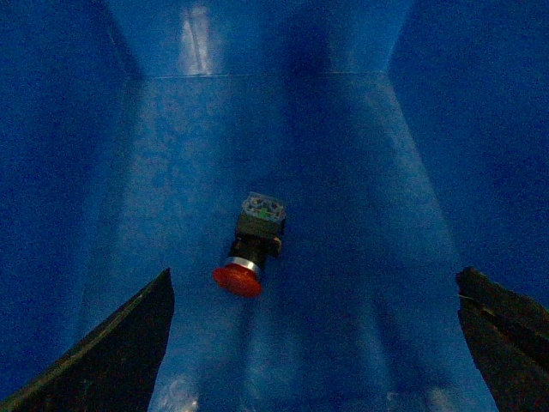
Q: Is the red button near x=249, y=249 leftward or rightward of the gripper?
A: left
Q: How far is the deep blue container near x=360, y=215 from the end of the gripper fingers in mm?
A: 226
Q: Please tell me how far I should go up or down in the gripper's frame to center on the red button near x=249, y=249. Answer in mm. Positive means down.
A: 84
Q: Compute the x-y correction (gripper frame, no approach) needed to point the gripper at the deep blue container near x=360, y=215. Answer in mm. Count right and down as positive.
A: [64, 92]
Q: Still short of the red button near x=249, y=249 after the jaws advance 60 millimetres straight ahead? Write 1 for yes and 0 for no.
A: 1
